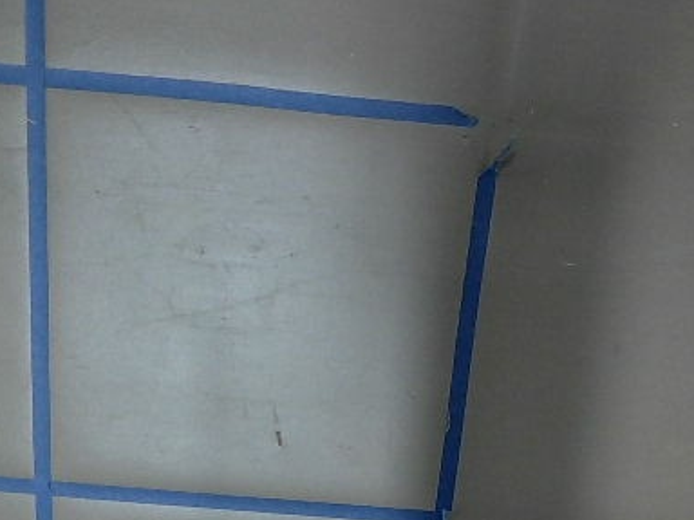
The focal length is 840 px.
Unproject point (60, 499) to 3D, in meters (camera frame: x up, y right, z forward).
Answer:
(-0.142, -0.169, 0.500)

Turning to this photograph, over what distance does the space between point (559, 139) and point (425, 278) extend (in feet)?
0.339

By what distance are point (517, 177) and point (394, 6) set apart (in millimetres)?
109

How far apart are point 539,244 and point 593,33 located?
0.371 feet

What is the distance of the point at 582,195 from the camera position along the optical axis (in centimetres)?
44.9

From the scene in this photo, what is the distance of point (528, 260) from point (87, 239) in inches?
9.48

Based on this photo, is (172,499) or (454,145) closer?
(454,145)

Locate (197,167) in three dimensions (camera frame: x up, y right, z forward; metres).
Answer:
(0.049, -0.079, 0.455)

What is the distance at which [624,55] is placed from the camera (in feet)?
1.421

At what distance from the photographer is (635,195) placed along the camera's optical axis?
0.448 metres

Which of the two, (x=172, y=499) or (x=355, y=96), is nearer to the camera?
(x=355, y=96)

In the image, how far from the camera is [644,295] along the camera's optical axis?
1.508ft

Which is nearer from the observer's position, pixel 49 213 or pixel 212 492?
pixel 49 213

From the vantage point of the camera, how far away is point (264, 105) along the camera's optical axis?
0.446 meters

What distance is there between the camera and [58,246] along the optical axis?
467mm

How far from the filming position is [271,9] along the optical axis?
0.436 meters

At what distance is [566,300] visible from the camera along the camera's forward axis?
1.515 feet

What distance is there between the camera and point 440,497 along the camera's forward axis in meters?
0.491

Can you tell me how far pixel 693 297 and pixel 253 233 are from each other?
247mm

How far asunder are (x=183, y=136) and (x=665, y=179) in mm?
259

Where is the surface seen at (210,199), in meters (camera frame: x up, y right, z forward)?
(0.032, -0.073, 0.458)
